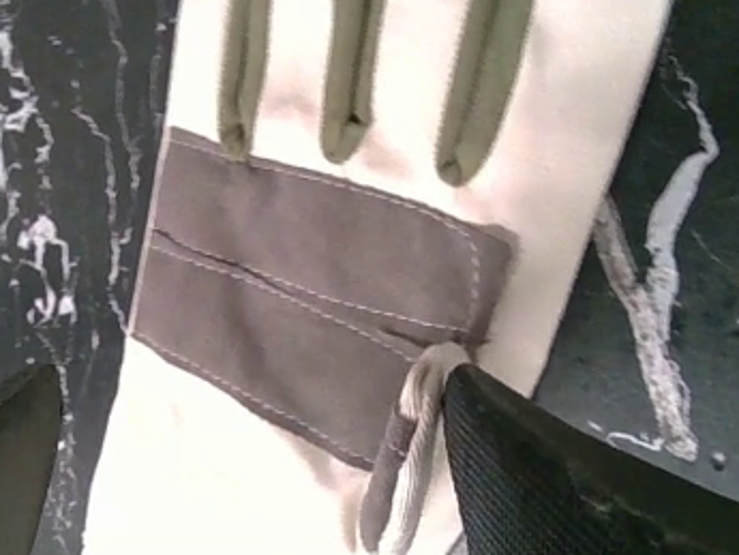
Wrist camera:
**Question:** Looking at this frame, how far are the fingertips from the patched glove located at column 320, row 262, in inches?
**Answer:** 3.6 inches.

